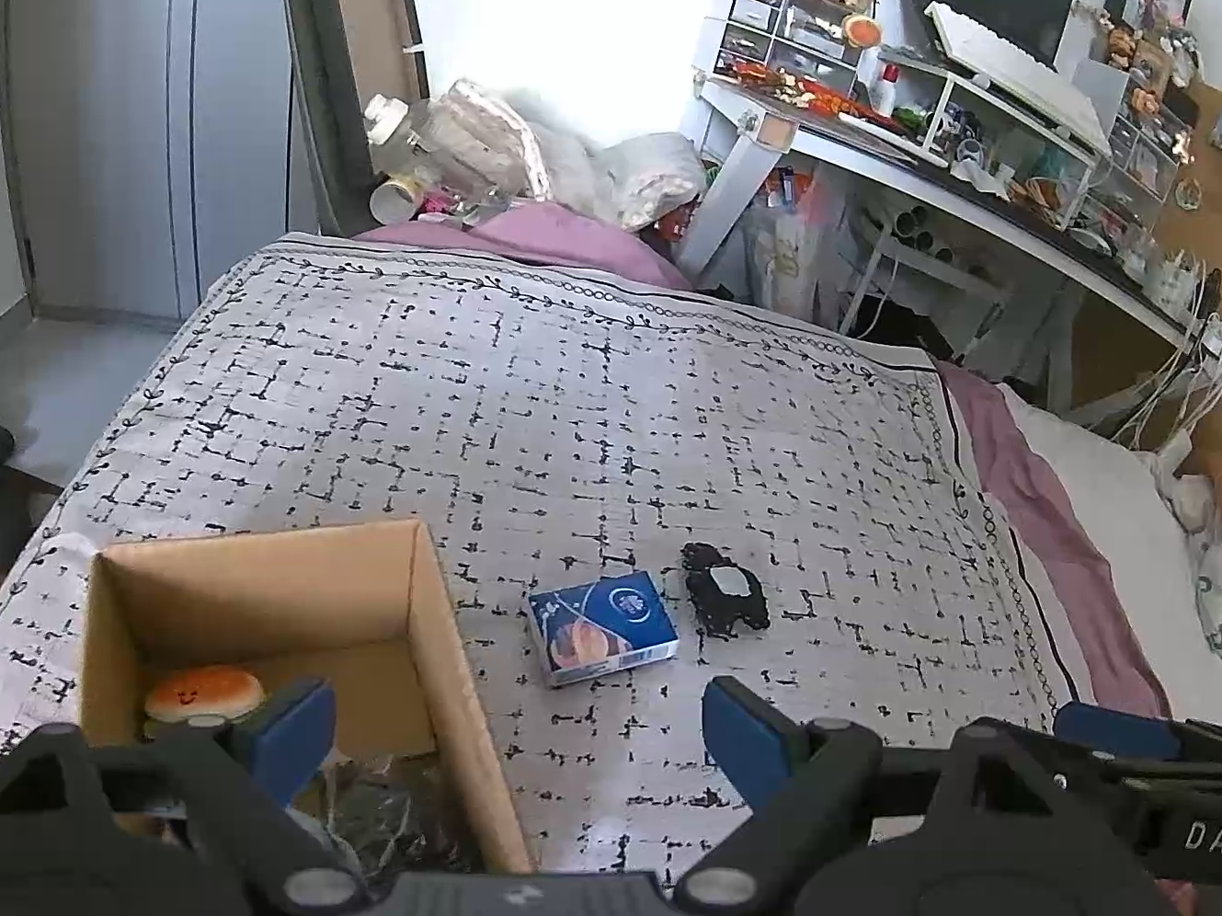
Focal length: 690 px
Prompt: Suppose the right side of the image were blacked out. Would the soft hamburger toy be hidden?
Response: No

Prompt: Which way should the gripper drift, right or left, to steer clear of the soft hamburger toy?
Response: Right

